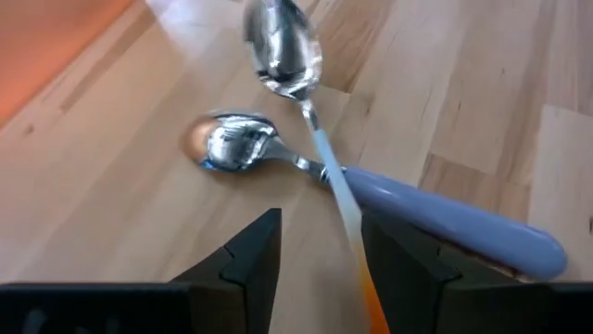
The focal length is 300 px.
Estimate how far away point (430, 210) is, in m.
0.116
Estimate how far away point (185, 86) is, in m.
0.163
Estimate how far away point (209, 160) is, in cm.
13.5
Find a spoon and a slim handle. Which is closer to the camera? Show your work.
Spoon: at (233, 140), depth ~ 13.6 cm
Slim handle: at (515, 244), depth ~ 10.8 cm
Compare the depths: 10.8 < 13.6
Answer: slim handle
